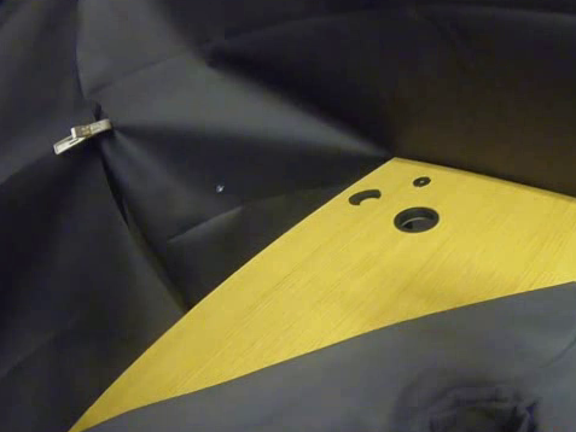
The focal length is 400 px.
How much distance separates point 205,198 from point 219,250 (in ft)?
0.42

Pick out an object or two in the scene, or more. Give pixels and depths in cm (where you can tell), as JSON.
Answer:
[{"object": "metal clip", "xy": [81, 136]}, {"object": "yellow wooden table", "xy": [486, 245], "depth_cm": 36.0}]

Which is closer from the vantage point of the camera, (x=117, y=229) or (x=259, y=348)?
(x=259, y=348)

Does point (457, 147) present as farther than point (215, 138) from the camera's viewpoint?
No

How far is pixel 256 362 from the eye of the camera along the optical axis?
335mm

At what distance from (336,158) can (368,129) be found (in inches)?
3.27

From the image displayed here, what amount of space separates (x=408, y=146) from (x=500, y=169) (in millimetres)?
144

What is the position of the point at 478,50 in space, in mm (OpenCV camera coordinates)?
(159, -192, 313)

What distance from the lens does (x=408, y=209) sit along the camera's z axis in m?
0.47

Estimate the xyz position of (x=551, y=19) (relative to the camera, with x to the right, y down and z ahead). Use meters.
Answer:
(0.184, -0.201, 0.231)

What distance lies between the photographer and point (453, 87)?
37.9 cm

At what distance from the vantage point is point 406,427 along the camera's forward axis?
0.650 ft

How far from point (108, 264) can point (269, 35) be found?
56.6 centimetres

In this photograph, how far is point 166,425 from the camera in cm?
28.7

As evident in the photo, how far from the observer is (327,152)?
625mm

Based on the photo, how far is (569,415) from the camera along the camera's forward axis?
0.17 meters

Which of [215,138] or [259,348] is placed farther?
[215,138]

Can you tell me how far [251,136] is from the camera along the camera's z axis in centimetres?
65.4
